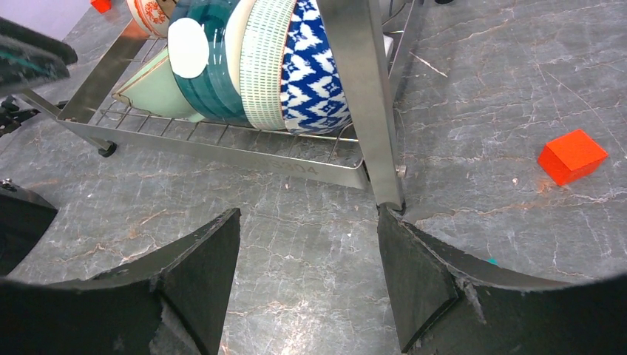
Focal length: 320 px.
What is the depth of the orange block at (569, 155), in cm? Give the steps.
Physical size ≈ 3.2 cm
Opposite edges: (555, 139), (587, 174)
Size in pixels = sqrt((587 - 555)^2 + (174 - 139)^2) = 47 px
Distance = focal length * physical size / size in pixels = 320 * 3.2 / 47 = 21.8 cm
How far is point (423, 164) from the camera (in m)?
0.272
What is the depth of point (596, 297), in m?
0.039
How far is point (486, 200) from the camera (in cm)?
24.2
